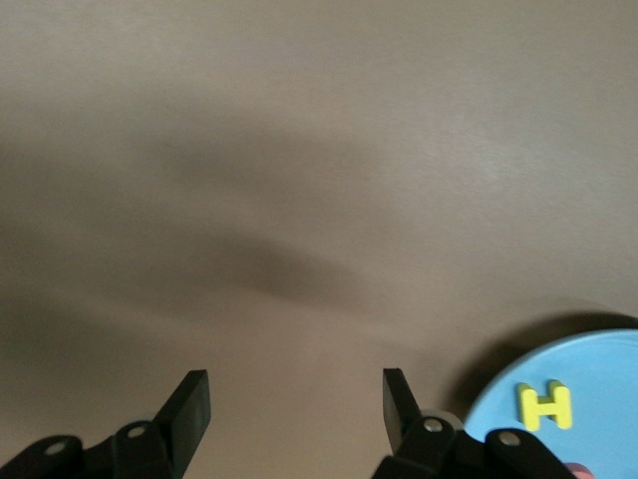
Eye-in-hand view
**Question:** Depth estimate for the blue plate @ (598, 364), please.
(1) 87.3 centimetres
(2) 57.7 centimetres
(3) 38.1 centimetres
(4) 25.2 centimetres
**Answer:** (4)

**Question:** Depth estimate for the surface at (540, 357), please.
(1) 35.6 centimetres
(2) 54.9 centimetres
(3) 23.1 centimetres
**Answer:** (3)

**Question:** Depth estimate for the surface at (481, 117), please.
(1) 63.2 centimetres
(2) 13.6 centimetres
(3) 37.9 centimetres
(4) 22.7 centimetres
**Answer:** (4)

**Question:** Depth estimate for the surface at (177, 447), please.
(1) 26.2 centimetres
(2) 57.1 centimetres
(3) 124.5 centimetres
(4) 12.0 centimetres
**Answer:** (4)

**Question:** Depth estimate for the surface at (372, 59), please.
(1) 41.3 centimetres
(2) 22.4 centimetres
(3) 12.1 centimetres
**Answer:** (2)

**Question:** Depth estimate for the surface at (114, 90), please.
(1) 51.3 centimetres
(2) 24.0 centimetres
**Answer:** (2)

